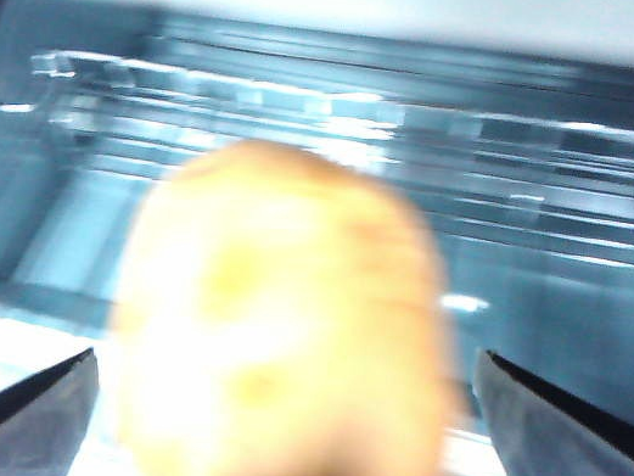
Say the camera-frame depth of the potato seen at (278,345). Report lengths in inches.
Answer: 3.3 in
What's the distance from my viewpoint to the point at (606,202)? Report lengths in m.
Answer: 0.250 m
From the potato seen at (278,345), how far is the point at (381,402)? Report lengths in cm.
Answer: 1.8 cm
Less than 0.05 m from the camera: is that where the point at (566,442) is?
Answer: No
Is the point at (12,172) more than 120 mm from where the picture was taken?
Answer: Yes
